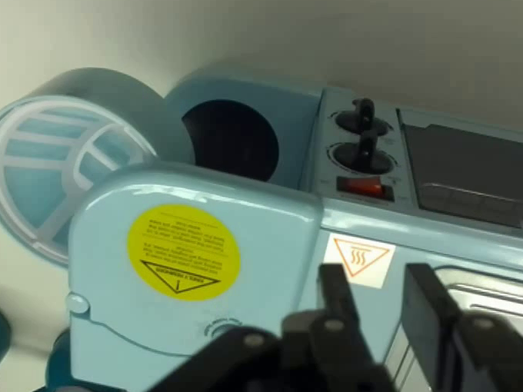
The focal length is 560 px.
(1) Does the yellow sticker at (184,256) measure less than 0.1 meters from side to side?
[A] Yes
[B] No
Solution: A
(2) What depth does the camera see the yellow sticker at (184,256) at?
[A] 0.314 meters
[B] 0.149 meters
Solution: A
